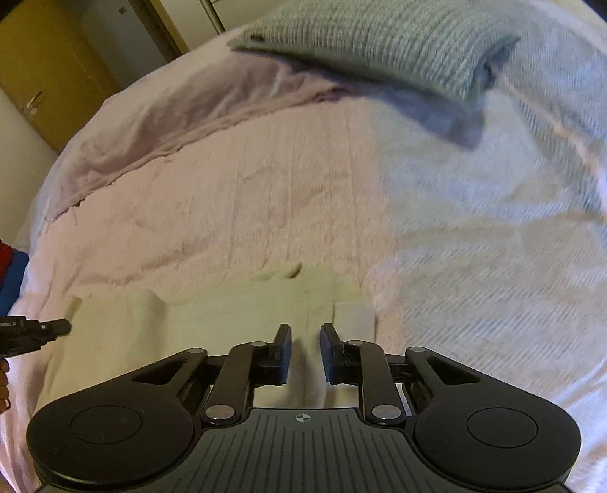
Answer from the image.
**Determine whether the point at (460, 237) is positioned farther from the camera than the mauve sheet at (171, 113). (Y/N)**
N

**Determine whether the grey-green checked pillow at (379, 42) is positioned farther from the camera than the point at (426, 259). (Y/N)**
Y

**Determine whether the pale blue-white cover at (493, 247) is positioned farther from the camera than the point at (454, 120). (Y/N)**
N

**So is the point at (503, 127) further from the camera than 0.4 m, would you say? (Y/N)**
N

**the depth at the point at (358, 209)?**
It's 26.4 cm away.

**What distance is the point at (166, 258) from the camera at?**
Estimated at 31.4 cm.

